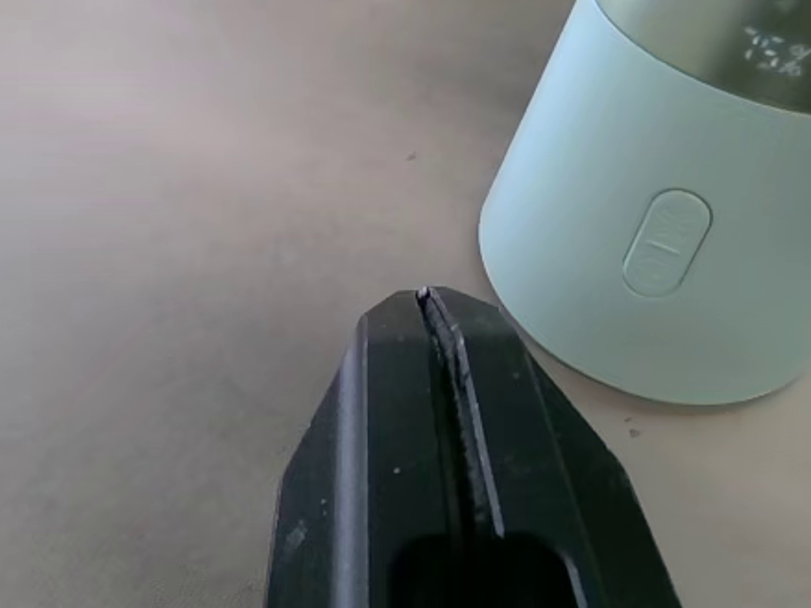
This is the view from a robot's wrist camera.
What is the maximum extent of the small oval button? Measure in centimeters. around 2.2 centimetres
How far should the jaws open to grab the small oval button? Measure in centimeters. around 1.1 centimetres
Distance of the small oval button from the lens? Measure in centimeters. around 13.4 centimetres
